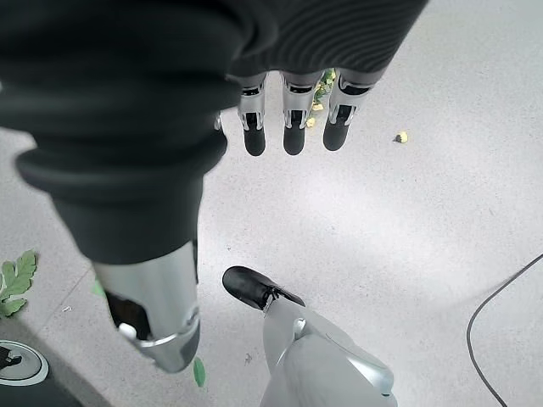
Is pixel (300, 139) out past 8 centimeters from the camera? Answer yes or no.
Yes
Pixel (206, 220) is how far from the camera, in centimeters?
I'd say 62 centimeters.
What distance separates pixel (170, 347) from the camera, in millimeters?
Roughly 91 millimeters from the viewpoint.
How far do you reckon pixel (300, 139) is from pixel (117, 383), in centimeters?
Somewhere around 62 centimeters.
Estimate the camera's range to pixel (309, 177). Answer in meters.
Somewhere near 0.63 meters.
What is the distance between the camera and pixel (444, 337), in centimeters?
Depth: 54 centimeters.
